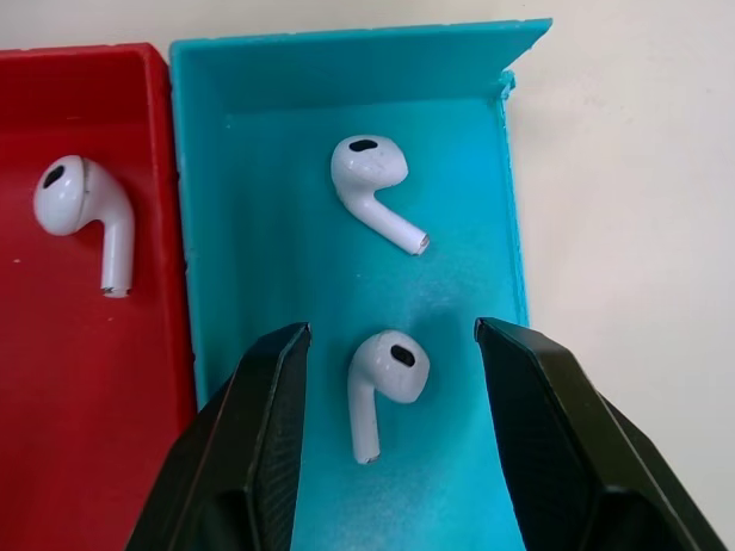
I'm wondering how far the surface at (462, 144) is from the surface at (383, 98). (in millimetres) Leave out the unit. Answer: 24
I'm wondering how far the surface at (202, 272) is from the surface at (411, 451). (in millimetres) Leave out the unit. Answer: 66
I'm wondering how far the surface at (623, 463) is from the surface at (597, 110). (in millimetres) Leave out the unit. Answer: 103
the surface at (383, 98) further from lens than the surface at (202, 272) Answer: yes
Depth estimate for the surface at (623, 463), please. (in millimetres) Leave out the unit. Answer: 59
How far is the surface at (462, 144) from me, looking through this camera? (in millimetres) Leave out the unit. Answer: 122
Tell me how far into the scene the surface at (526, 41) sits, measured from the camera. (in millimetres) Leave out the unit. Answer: 95
